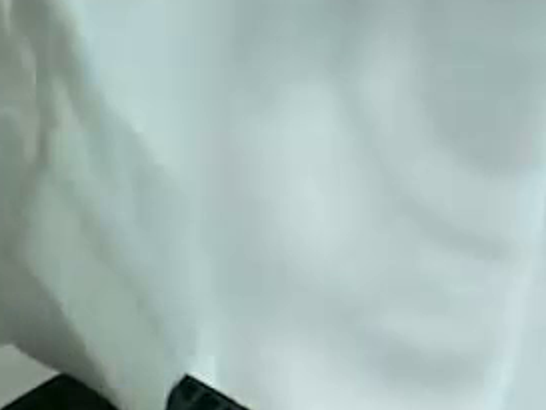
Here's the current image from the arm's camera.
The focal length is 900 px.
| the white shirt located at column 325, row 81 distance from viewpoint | 0.176 m. |
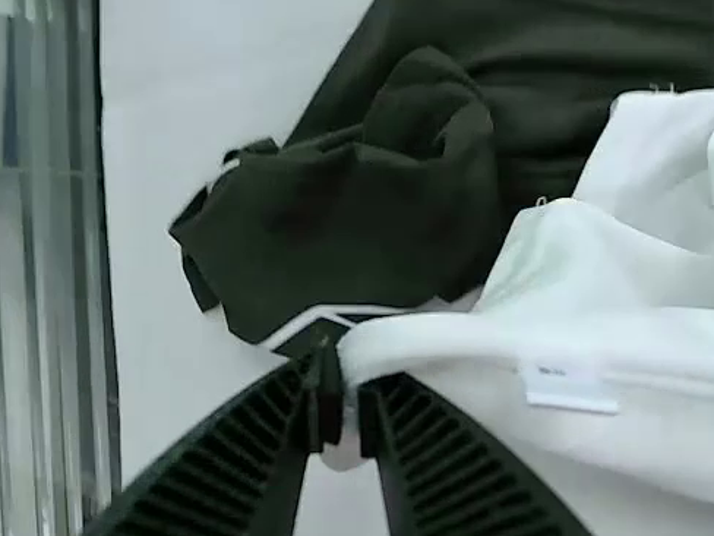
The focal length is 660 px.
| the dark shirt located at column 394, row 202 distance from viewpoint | 0.265 m. |
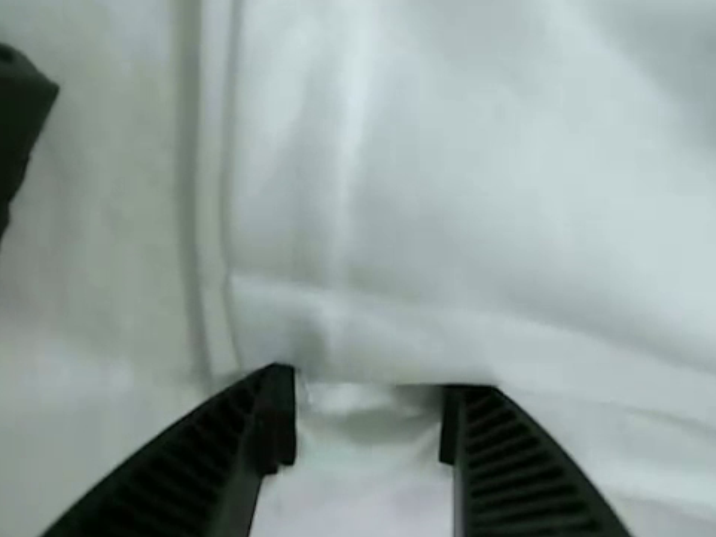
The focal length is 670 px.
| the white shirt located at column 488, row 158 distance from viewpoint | 0.111 m. |
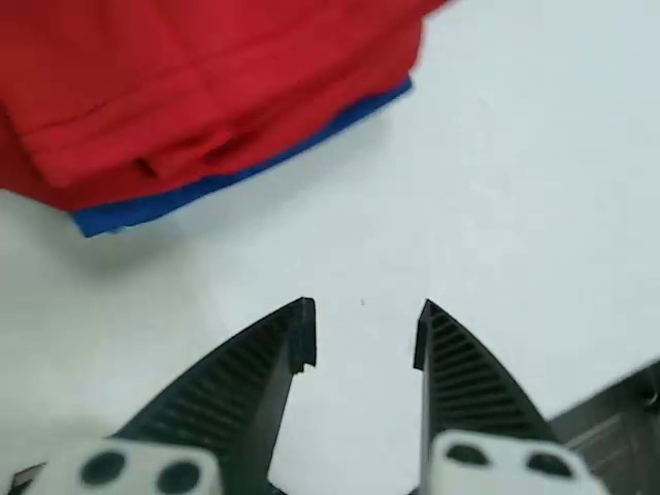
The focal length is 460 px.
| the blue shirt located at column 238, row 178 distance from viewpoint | 0.171 m. |
